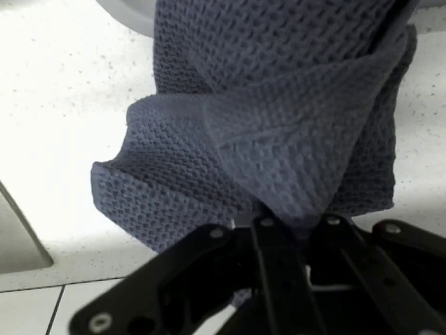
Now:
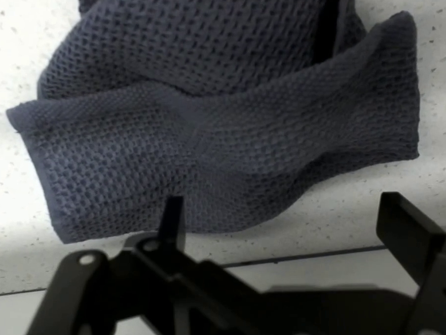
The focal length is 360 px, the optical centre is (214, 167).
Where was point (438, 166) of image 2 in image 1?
[445, 182]
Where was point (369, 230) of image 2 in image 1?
hidden
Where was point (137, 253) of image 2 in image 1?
on the gripper
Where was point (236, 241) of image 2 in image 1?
hidden
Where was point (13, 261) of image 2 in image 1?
[111, 254]
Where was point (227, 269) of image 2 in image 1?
hidden
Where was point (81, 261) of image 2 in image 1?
on the gripper
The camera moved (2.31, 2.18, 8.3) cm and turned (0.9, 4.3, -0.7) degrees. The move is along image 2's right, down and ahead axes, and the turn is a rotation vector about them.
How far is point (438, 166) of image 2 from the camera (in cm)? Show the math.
In image 1: (445, 182)
Lens distortion: small
Corrected for the turn = (445, 182) rotated by (-0.9, -4.3, 0.7) degrees = (408, 189)
Parallax in x = 408 - 438 = -30 px
Pixels from centre = 408 - 214 = 194 px
Depth = (focal length * move right - pixels from centre * move ahead) / parallax = (360 * 2.31 - 194 * 8.3) / (-30) = (831.6 - 1610.2) / (-30) = -778.6 / (-30) = 26.0 cm
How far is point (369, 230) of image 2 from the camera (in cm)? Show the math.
In image 1: hidden, so can't triangulate
Depth ≈ 30.1 cm
